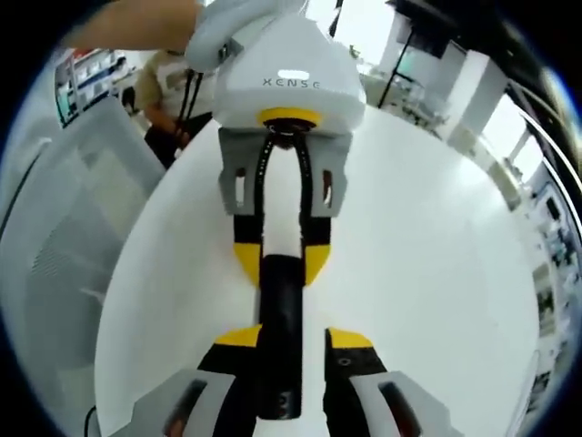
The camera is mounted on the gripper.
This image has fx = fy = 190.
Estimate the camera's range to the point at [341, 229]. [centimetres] Approximately 22.4 centimetres.
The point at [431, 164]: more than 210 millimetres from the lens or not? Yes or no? yes
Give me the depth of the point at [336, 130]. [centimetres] The point at [336, 130] sits about 9.3 centimetres away.
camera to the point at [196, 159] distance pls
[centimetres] Roughly 25.6 centimetres.
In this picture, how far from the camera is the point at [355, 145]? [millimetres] Close to 336 millimetres.
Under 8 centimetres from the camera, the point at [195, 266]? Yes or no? no
